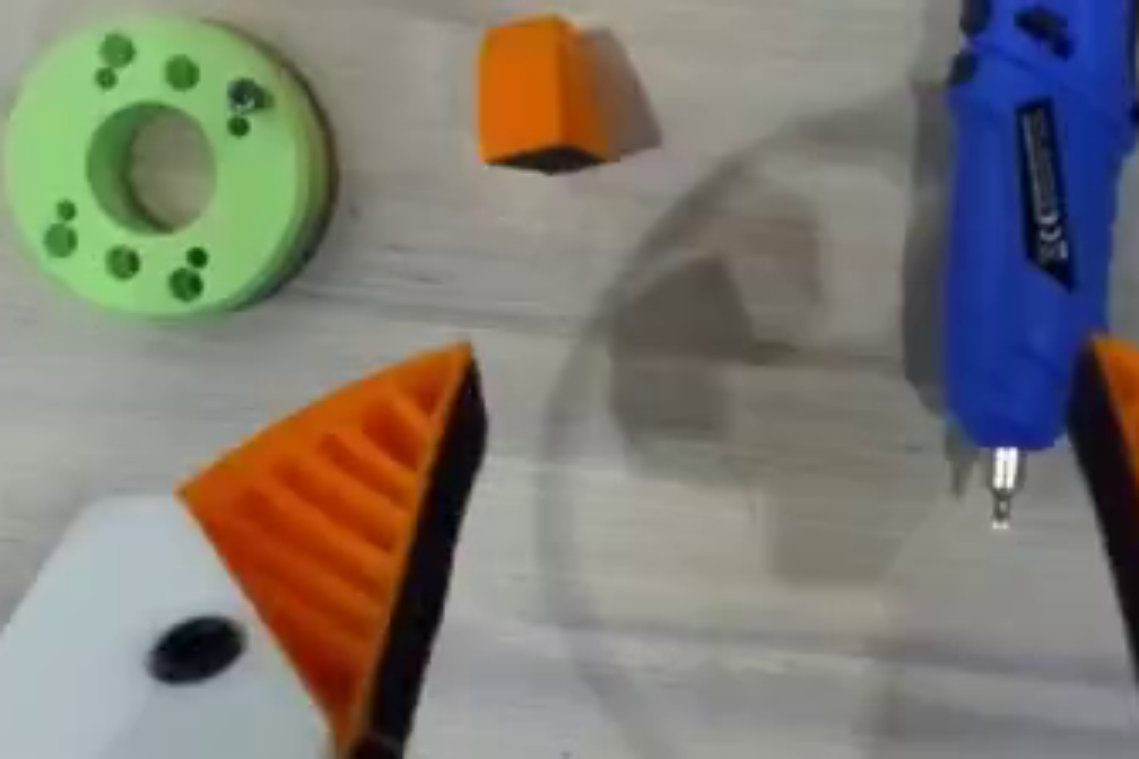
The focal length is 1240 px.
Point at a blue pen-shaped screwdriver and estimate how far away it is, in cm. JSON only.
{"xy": [1049, 103], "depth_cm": 32.8}
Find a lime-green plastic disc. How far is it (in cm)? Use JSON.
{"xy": [167, 164], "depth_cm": 37.4}
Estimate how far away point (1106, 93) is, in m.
0.331
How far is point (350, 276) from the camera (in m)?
0.377
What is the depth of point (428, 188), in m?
0.374
